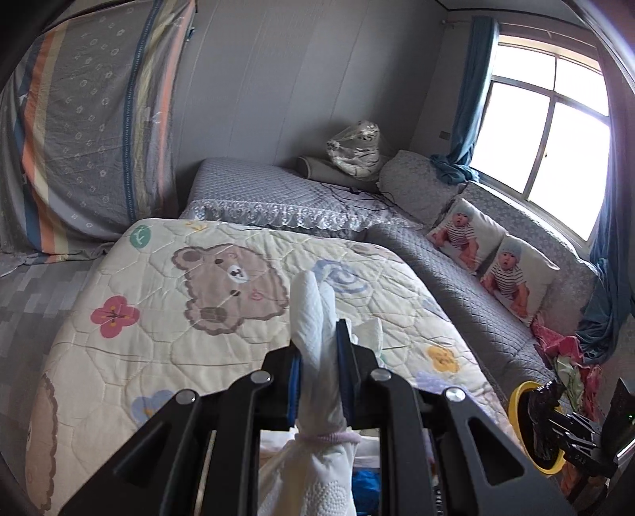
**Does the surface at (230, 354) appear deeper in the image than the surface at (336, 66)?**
No.

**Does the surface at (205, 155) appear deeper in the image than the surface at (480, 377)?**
Yes.

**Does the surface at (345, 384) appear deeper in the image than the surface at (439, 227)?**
No.

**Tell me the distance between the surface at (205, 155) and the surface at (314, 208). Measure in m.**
1.10 m.

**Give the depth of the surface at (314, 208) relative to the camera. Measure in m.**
1.20 m.

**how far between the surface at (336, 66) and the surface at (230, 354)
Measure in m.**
2.17 m.

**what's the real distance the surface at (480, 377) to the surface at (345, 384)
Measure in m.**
0.42 m.

